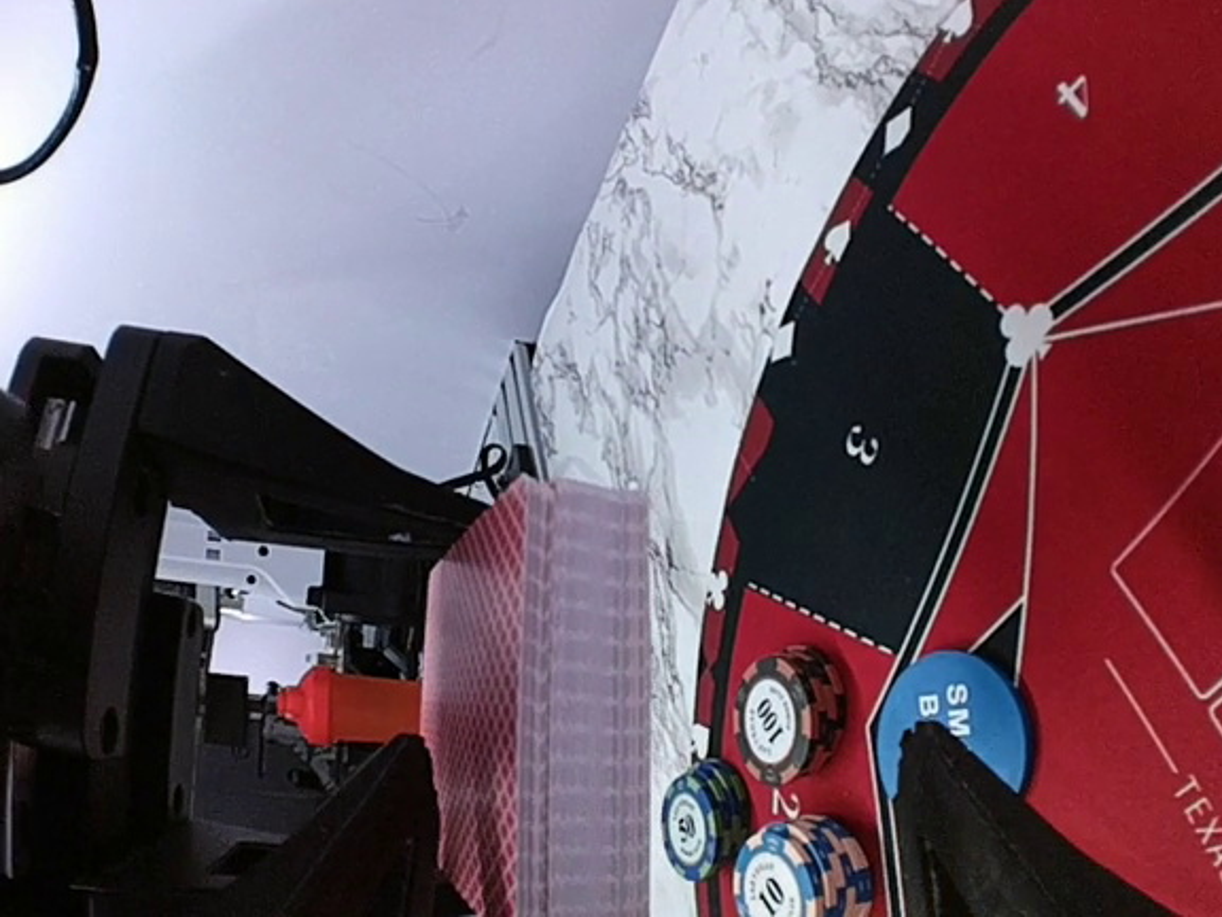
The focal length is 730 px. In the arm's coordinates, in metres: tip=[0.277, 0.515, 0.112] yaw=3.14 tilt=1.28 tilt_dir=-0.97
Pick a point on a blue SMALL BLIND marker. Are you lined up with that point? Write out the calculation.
Blue SMALL BLIND marker: pixel (959, 693)
Going straight down, the gripper lands at: (669, 772)
Gap right in the image ≈ -0.023 m (as if seen from straight overhead; perspective puts the point's pixel right of the landing spot)
Gap up in the image ≈ 0.011 m
Image right, in the arm's axes = (cos(yaw), sin(yaw)) = (cos(3.14), sin(3.14)) = (-1.000, 0.002)
Image up, in the arm's axes = (-sin(yaw), cos(yaw)) = (-0.002, -1.000)
Move = gap right * image right + gap up * image up = -0.023 * (-1.000, 0.002) + 0.011 * (-0.002, -1.000) = (0.023, -0.011) m
New position = tip + move = (0.277, 0.515) + (0.023, -0.011) = (0.300, 0.504) m
Distance to move = sqrt(0.023^2 + (-0.011)^2) = 0.025 m
Lined up (within 0.02 m)? 0.025 >= 0.02, so no
